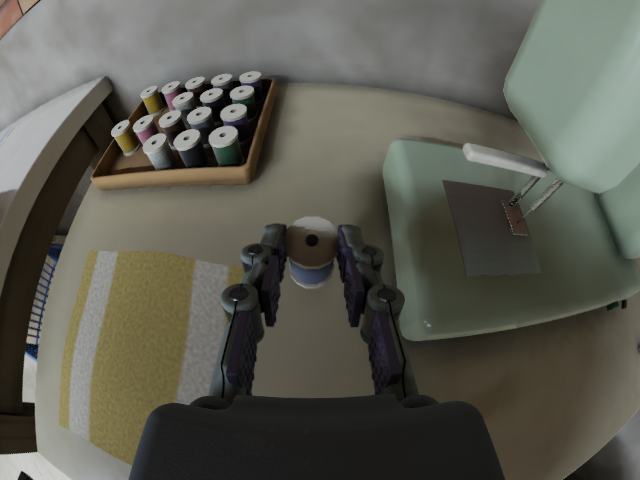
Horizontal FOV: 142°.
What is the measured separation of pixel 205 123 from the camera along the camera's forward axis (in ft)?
0.868

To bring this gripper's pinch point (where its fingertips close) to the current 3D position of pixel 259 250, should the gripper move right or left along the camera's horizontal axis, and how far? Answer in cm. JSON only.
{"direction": "left", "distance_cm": 2.4}

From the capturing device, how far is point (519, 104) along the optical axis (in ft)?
0.362

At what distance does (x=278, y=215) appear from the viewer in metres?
0.255

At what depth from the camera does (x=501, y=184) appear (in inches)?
8.41

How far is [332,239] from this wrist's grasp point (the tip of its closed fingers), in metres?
0.016

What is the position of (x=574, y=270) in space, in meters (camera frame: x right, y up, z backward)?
(0.260, -0.031, -0.171)

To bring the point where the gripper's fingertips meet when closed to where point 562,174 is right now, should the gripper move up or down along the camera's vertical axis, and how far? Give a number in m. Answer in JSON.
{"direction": "up", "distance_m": 0.045}

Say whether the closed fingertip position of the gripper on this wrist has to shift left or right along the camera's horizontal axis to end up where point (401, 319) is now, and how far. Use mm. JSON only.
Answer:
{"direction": "right", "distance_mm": 69}

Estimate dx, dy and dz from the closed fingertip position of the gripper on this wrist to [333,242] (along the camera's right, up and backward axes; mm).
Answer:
(12, 8, -5)

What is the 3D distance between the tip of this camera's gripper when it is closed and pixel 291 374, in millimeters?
111

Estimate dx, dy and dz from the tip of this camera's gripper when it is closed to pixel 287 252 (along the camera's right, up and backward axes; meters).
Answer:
(-0.014, 0.002, -0.001)

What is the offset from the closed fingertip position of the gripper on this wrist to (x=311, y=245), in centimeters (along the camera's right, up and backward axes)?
(-0.1, 0.6, -2.0)

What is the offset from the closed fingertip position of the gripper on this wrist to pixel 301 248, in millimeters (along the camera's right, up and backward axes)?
(-6, 5, -2)

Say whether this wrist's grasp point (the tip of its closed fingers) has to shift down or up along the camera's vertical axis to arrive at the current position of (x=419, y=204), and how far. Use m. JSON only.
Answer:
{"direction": "up", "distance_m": 0.038}

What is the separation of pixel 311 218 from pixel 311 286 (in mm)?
50

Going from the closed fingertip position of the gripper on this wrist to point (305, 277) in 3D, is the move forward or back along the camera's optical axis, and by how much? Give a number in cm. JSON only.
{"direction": "forward", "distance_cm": 1.9}

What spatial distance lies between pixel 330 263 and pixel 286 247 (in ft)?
0.093

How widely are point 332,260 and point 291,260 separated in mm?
23

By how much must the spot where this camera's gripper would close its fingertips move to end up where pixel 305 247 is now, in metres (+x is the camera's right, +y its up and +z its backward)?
(-0.004, 0.005, -0.003)
